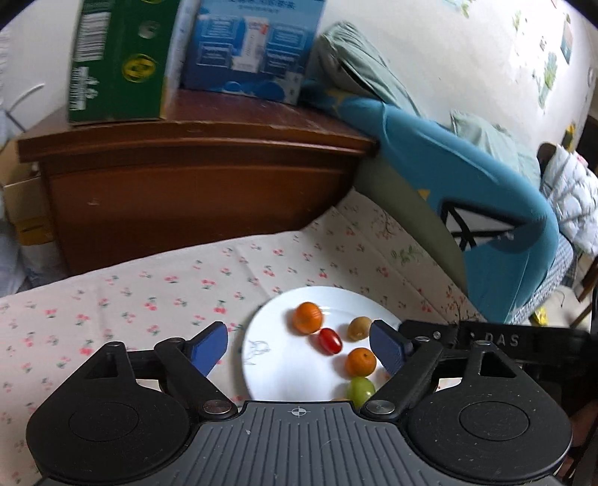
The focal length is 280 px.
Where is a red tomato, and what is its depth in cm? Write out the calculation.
Location: (329, 340)
Edge pixels: (320, 330), (340, 351)
Apparent size = √((340 − 320)² + (351 − 330)²) = 29 px
True size ≈ 3.1 cm
Distance = focal length × true size / apparent size = 280 × 3.1 / 29 = 29.9 cm
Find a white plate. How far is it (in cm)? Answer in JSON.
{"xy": [285, 365], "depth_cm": 25.8}
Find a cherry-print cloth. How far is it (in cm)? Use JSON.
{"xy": [142, 303], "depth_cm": 26.4}
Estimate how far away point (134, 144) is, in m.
0.243
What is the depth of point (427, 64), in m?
0.742
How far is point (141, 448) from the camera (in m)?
0.041
